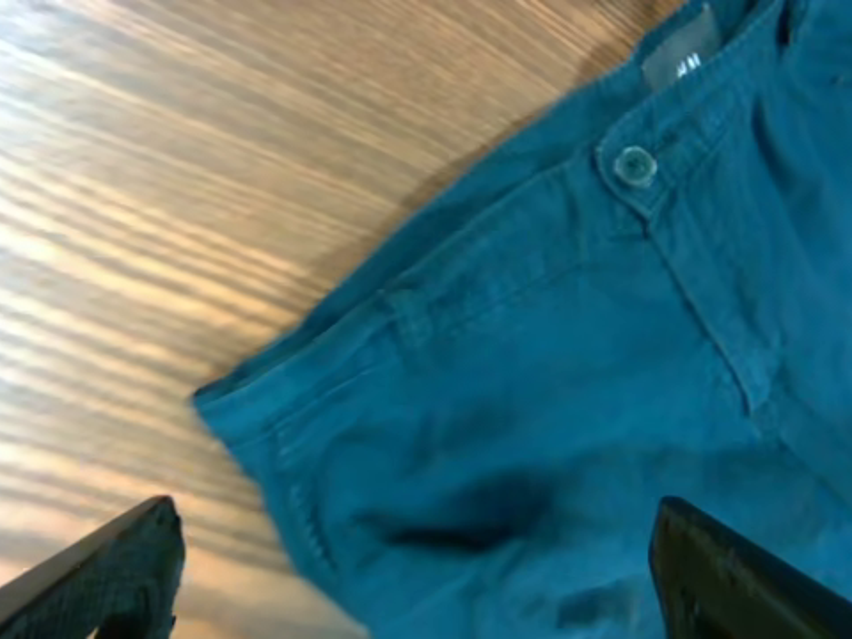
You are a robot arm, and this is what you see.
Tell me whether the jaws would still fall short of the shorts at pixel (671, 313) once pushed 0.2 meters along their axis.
No.

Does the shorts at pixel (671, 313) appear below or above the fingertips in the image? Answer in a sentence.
The shorts at pixel (671, 313) appears above the fingertips in the image.

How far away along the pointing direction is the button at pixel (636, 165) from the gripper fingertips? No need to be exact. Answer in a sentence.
The fingertips would come level with the button at pixel (636, 165) after a forward move of 17 centimeters.

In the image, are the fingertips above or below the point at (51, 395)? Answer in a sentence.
The fingertips appear below the point at (51, 395) in the image.

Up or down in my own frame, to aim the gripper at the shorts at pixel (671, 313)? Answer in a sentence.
For pointing at the shorts at pixel (671, 313), the required vertical shift in the gripper's own frame is down.

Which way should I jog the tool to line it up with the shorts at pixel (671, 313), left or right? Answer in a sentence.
To grasp the shorts at pixel (671, 313), the jaws have to slide right.

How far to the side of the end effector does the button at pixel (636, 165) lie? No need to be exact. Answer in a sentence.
The horizontal offset in the image from the tool tip to the button at pixel (636, 165) is 9 centimeters right.

